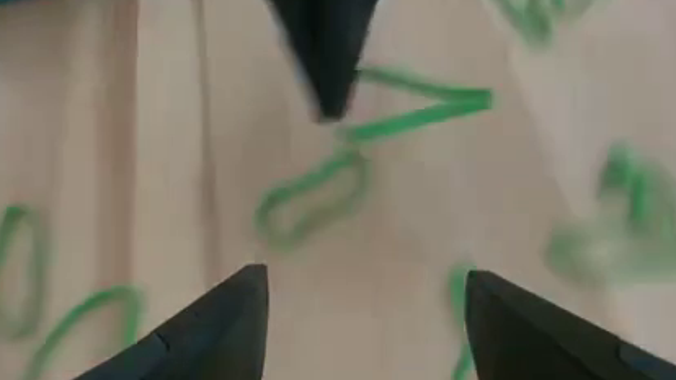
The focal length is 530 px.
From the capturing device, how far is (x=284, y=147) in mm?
309

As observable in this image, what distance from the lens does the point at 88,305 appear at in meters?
0.267

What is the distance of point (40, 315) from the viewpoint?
265 millimetres

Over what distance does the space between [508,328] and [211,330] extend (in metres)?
0.048

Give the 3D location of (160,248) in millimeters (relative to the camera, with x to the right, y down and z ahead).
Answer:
(-96, 32, 281)

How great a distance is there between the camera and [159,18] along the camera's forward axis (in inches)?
14.31

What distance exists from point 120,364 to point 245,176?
241 millimetres

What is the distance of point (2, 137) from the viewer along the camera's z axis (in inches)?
12.58

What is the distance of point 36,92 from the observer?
33.5cm

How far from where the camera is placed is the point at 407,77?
0.330 metres

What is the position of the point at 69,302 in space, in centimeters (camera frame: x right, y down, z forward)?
(-14.0, 5.9, 26.8)

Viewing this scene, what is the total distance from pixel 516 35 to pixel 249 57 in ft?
0.570

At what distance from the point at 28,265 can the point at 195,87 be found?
0.142 metres

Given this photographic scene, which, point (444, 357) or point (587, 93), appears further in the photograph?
point (587, 93)

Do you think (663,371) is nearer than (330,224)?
Yes

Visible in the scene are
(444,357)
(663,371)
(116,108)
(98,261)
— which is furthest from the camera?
(116,108)

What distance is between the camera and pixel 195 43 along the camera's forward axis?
1.150 feet
